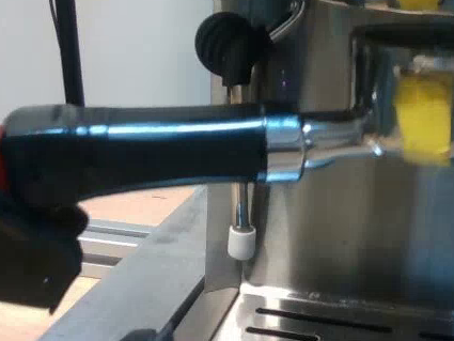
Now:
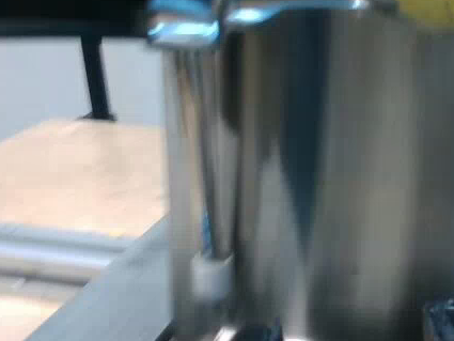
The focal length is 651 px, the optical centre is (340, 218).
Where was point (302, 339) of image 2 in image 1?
[302, 291]
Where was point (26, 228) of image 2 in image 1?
hidden
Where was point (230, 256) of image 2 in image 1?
[254, 229]
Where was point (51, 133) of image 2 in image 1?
hidden
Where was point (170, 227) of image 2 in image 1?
[208, 208]
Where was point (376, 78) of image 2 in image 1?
hidden
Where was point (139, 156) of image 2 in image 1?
hidden
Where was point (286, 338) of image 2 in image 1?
[290, 291]
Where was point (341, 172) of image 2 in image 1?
[337, 171]
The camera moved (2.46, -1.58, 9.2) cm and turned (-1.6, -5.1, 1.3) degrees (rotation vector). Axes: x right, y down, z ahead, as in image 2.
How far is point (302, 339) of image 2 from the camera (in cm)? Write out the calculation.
Same point in image 1: (302, 291)
Lens distortion: small
With the camera's turn undone = (302, 291) rotated by (1.6, 5.1, -1.3) degrees = (361, 273)
Parallax in y = 273 − 339 = -66 px
Pixels from centre = 273 − 218 = 55 px
Depth = (focal length × move down − pixels from centre × move ahead) ÷ parallax = (651 × (-1.58) − 55 × 9.2) ÷ (-66) = (-1028.58 − 506) ÷ (-66) = -1534.58 ÷ (-66) = 23.3 cm
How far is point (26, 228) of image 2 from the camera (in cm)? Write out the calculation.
Same point in image 1: hidden, so can't triangulate
Depth ≈ 39.6 cm
